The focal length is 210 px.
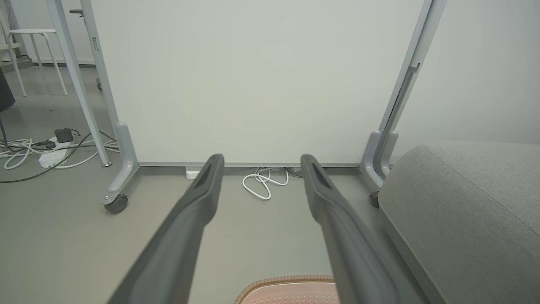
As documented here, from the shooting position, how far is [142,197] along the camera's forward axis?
0.738 meters

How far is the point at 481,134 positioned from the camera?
869 millimetres

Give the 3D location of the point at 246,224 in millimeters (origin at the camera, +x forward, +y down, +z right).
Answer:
(676, 262, -76)

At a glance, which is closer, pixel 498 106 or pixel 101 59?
pixel 101 59

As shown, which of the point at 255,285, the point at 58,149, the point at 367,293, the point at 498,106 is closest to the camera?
the point at 367,293

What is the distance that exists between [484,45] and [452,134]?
35.1 centimetres

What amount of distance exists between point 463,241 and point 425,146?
24.7cm

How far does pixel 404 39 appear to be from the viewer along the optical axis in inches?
25.61

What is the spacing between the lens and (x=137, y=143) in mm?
753

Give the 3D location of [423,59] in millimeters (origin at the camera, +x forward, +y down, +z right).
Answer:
(684, -290, 522)

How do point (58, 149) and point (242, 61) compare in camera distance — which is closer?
point (242, 61)

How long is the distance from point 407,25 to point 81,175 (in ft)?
4.309

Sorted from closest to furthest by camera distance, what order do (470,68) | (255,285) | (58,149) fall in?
(255,285) → (470,68) → (58,149)

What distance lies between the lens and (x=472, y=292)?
339mm

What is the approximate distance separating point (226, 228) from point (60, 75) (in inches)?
94.68

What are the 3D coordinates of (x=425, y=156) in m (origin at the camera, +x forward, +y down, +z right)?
(0.508, 0.028, 0.391)

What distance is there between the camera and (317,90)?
71.1 centimetres

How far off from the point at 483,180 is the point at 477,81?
0.587 m

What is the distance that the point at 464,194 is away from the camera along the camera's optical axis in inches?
15.44

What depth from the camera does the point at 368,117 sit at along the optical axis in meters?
0.785

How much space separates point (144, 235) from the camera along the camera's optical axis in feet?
1.990

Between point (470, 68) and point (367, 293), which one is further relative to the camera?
point (470, 68)

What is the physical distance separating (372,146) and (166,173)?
2.832ft
